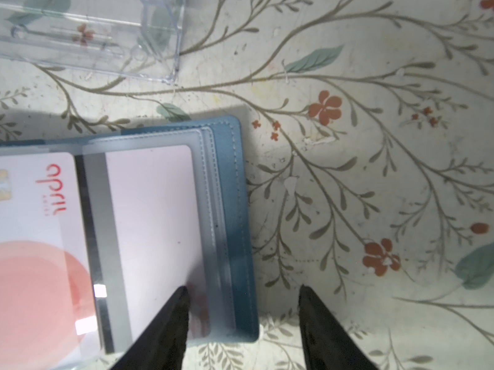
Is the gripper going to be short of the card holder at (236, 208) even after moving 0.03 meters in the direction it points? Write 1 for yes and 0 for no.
0

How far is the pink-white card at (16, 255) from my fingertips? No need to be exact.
0.09 meters

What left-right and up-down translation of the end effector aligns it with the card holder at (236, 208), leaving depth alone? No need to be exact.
0.00 meters left; 0.03 meters up

